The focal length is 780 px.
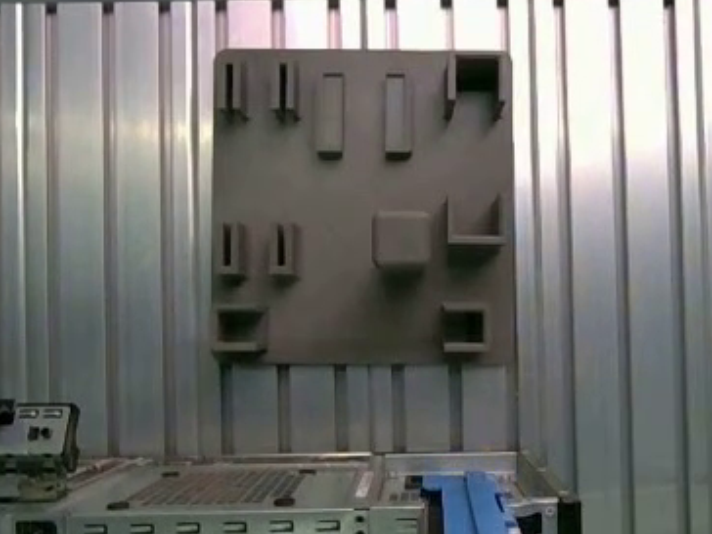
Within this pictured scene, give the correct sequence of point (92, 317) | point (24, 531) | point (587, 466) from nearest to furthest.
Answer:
point (24, 531)
point (587, 466)
point (92, 317)

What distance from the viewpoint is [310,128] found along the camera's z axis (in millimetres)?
547

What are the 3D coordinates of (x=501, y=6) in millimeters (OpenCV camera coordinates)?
(105, -186, 559)

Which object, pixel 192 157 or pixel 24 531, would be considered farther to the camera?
pixel 192 157

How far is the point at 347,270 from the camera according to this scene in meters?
0.537

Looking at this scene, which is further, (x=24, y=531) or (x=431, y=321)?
(x=431, y=321)

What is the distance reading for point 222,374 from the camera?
545mm

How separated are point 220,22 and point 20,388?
292 millimetres

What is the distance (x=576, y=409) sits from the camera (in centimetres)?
52.5

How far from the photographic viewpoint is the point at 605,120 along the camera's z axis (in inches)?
21.38

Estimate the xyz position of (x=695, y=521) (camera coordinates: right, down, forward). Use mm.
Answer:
(240, 179, 513)

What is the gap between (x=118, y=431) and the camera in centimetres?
54.7

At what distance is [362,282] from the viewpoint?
536 mm

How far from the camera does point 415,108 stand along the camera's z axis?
542mm

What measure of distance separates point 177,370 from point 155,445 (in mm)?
54

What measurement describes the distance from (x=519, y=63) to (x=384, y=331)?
213mm

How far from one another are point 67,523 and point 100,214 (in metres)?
0.251

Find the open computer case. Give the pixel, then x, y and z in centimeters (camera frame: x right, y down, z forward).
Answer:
(200,531), at (-7.3, 12.5, 36.5)
